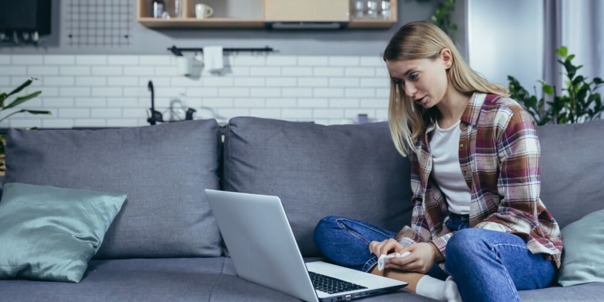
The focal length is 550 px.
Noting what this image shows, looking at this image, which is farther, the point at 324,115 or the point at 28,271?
the point at 324,115

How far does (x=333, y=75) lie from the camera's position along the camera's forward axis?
4.50 metres

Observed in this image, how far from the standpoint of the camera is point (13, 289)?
53.7 inches

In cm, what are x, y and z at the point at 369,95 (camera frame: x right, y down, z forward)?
(55, -45, 451)

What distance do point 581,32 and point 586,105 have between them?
0.71 m

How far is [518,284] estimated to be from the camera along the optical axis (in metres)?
1.36

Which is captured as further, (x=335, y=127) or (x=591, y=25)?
(x=591, y=25)

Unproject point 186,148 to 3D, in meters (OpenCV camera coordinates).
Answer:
(-0.38, -0.01, 1.84)

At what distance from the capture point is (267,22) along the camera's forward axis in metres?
4.21

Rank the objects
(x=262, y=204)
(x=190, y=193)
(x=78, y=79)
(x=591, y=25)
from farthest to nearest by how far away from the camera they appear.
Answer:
1. (x=78, y=79)
2. (x=591, y=25)
3. (x=190, y=193)
4. (x=262, y=204)

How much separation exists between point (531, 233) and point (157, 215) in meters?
1.11

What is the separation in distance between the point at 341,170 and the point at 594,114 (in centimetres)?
156

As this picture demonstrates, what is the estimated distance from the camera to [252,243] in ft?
4.59

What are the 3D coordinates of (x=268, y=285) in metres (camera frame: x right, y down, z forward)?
(-0.09, 0.35, 1.42)

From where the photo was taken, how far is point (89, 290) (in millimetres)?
1366

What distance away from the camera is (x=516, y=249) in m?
1.35

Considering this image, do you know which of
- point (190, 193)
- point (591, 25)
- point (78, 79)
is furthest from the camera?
point (78, 79)

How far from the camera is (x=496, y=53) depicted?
154 inches

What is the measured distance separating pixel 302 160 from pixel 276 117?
265 cm

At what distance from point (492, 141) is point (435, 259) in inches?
14.0

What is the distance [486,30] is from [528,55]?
33 centimetres

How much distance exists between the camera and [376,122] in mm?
2002

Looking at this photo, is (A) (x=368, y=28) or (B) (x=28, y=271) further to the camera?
(A) (x=368, y=28)
